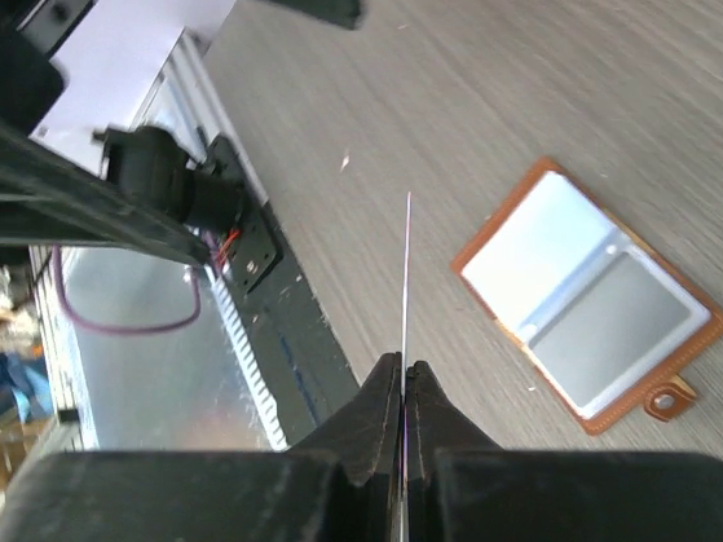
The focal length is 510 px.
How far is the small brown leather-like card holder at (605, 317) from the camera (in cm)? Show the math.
True span ~ 17.4 cm
Edge pixels: (486, 222), (691, 401)
Span in pixels = sqrt((691 - 486)**2 + (401 - 222)**2) = 272 px
Distance = focal length * true span / span in pixels = 510 * 17.4 / 272 = 32.6 cm
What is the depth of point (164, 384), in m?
0.620
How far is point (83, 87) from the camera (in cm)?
67.7
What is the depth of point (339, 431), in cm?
8.8
